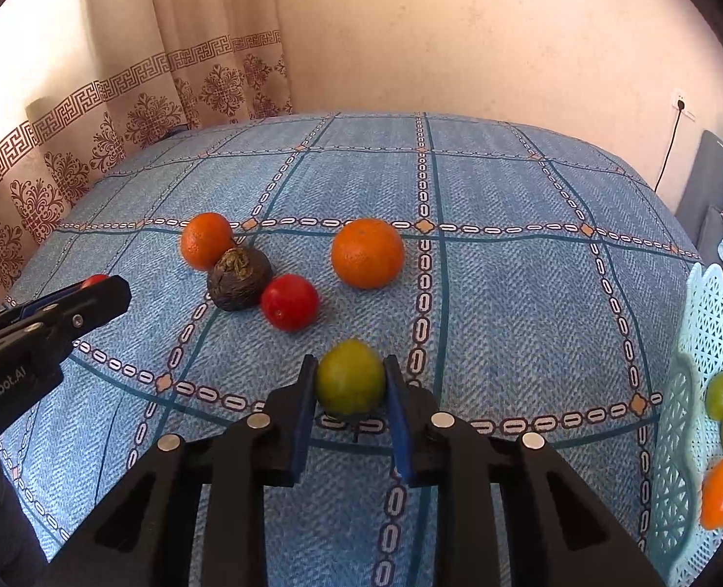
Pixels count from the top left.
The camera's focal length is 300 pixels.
Which is closer to where the photo was taken from, the spot at pixel column 563, row 241 or the spot at pixel column 471, row 385?
The spot at pixel column 471, row 385.

Would you say the spot at pixel column 446, row 376 sits under 20 centimetres away from the camera?
Yes.

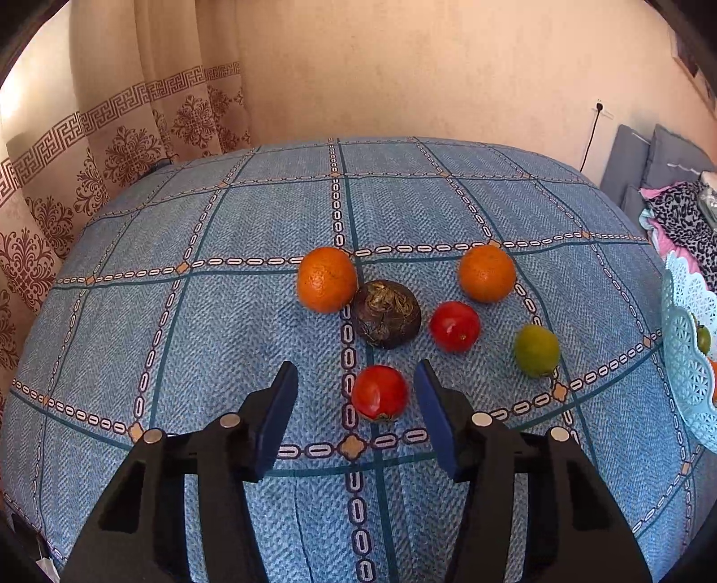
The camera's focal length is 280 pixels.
Which is closer to where the photo was taken from, the spot at pixel column 398, row 229 or the spot at pixel column 556, row 331?
The spot at pixel column 556, row 331.

Would you say the spot at pixel column 232, row 454 sits under 2.8 centimetres away from the camera?
No.

